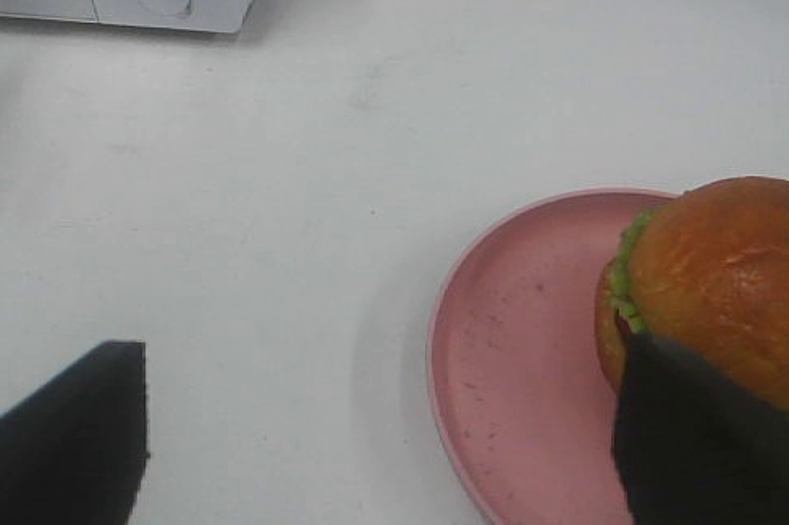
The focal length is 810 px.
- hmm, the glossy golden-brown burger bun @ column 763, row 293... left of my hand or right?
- Right, as far as I can tell.
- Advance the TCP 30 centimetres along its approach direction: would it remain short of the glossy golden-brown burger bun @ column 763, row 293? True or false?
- false
